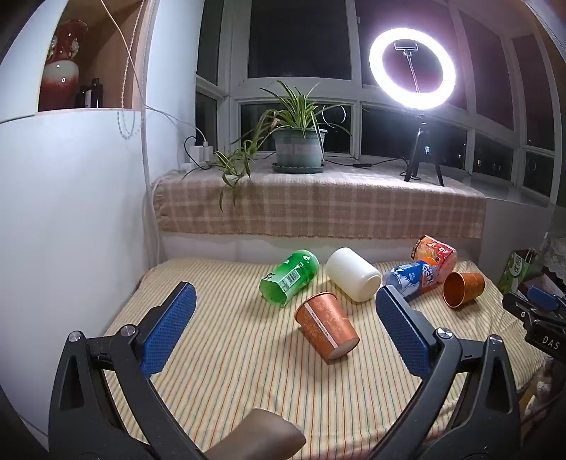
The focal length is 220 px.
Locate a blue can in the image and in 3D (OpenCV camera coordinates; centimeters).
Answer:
(410, 279), at (23.1, 10.0, 34.1)

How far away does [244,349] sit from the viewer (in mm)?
280

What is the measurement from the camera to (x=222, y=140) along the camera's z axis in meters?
1.091

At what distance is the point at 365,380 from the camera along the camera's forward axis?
8.66 inches

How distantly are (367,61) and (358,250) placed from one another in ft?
3.615

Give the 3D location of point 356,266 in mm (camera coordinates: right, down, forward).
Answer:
(131, 75, 371)

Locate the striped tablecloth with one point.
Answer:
[230, 354]

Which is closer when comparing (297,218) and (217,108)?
(297,218)

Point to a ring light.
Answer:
(412, 69)

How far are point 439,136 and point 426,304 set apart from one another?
4.105ft

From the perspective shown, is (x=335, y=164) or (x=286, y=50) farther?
(x=286, y=50)

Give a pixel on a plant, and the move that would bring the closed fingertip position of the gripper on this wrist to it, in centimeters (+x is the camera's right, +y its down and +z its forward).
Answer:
(299, 113), offset (4.1, -31.2, 36.4)

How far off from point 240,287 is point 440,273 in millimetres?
426

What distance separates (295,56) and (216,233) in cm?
108.4

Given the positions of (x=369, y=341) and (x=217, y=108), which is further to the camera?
(x=217, y=108)

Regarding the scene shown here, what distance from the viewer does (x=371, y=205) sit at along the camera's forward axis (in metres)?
0.463

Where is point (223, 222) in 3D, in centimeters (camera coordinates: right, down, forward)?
(-14.3, -0.5, 50.2)

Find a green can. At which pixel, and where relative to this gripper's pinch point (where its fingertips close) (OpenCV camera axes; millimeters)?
[288, 281], offset (9, 61, 233)

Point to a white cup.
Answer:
[351, 279]

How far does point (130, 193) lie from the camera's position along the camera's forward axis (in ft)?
1.366

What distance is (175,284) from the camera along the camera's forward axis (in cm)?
41.8

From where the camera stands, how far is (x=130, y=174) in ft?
1.349

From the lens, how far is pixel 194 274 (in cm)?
46.1
